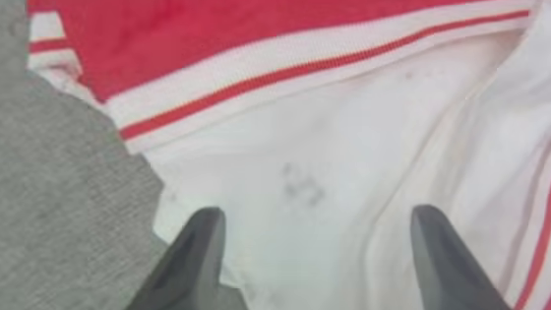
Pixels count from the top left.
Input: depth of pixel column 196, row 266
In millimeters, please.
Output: 89 millimeters.
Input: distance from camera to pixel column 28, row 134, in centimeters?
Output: Pixel column 28, row 134 sits about 18 centimeters away.
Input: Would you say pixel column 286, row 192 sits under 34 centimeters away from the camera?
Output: yes
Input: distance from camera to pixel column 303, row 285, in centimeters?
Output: 15 centimeters or so.
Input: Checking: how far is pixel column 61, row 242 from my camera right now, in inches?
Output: I'd estimate 7 inches.
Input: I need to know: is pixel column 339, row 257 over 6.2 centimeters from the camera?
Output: yes
